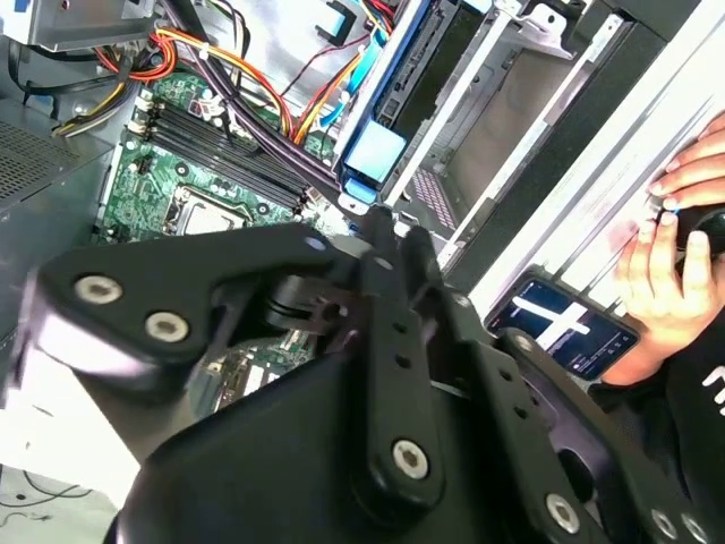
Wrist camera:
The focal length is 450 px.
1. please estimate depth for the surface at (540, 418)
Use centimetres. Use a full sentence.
The distance from the camera to the surface at (540, 418) is 8.6 centimetres.
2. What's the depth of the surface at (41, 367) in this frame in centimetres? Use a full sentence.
The surface at (41, 367) has a depth from the camera of 6.8 centimetres.
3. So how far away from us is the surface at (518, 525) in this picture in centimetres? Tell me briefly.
The surface at (518, 525) sits 6.7 centimetres from the camera.
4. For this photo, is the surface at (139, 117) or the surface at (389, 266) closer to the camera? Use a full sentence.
Of the surface at (389, 266) and the surface at (139, 117), the one nearer the lens is the surface at (389, 266).
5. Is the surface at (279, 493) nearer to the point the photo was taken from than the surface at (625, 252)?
yes
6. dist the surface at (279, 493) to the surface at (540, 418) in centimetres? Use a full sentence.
The segment joining the surface at (279, 493) and the surface at (540, 418) has a length of 5.3 centimetres.
